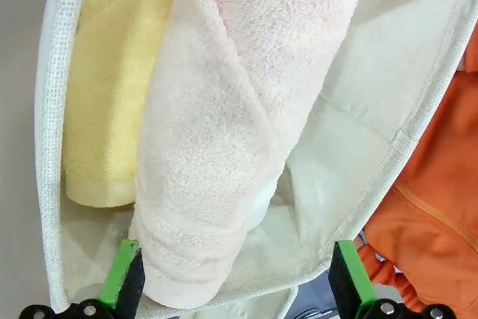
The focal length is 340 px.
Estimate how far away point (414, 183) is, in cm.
45.2
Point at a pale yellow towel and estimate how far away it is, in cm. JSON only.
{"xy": [112, 77], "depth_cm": 16.1}
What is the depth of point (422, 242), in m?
0.449
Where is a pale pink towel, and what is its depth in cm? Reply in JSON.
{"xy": [232, 114], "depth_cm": 12.9}
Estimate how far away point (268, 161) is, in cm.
14.9
